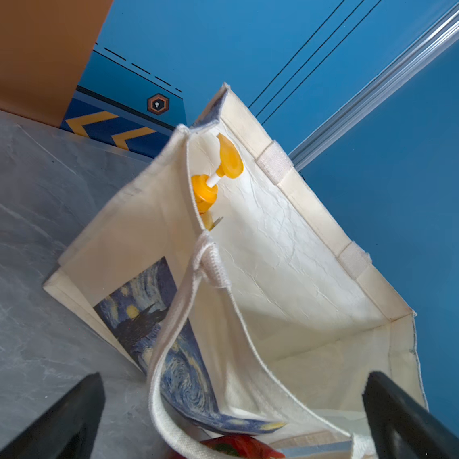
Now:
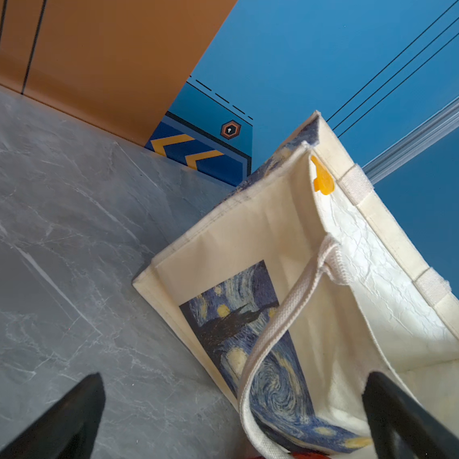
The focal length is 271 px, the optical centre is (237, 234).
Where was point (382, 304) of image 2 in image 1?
[309, 281]
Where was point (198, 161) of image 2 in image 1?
[128, 141]
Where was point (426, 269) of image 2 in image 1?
[348, 244]
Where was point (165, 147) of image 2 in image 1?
[85, 127]
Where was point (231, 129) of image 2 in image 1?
[158, 103]
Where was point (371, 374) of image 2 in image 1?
on the gripper
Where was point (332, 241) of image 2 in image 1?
[206, 240]
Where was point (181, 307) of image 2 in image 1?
[95, 308]
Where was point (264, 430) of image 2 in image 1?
[189, 423]
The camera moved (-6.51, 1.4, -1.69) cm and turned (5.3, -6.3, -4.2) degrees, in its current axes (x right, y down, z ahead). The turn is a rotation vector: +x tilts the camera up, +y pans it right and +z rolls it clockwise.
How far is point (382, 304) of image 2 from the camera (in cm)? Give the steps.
Match in image 1: (309, 281)
Lens distortion: small
Corrected for the turn = (309, 281) rotated by (-5.3, 6.3, 4.2) degrees = (339, 316)
Disparity in x = 339 - 382 = -43 px
Pixels from centre = 339 - 237 = 102 px
Depth = (focal length × move right - pixels from centre × move ahead) / disparity = (271 × (-6.51) - 102 × (-1.69)) / (-43) = (-1764.21 - (-172.38)) / (-43) = -1591.83 / (-43) = 37.0 cm
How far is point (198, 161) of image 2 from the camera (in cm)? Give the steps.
Match in image 1: (128, 141)
Lens distortion: small, but non-square pixels can throw off triangulation
Depth by eye ≈ 62.9 cm
